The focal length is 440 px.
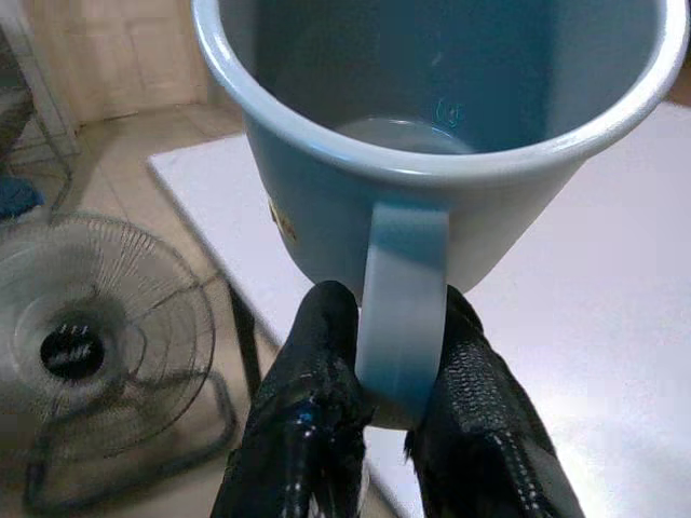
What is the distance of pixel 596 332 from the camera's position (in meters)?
0.293

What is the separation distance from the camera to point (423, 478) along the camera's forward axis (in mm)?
62

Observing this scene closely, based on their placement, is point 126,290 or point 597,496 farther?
point 126,290

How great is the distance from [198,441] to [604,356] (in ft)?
2.667

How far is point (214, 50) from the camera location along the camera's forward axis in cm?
7.2

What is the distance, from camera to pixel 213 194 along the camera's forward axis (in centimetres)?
42.9

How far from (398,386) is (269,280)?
28.0 cm

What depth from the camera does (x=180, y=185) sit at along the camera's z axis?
17.43 inches

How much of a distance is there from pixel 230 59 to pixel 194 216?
1.138ft

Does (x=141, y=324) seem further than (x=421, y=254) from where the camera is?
Yes

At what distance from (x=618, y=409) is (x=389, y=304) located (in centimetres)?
24.6

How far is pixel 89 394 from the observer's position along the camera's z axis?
2.265ft

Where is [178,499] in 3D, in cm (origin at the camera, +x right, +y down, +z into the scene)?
(-31.0, 45.2, 80.9)

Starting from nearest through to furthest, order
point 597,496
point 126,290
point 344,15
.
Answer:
point 344,15, point 597,496, point 126,290

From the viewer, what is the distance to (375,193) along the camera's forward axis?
0.218 ft

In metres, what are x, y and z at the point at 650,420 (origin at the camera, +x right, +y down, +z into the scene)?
(0.167, 0.090, 0.239)

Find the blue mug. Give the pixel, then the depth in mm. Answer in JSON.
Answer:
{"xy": [432, 141], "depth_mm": 156}

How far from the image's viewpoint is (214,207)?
0.412m
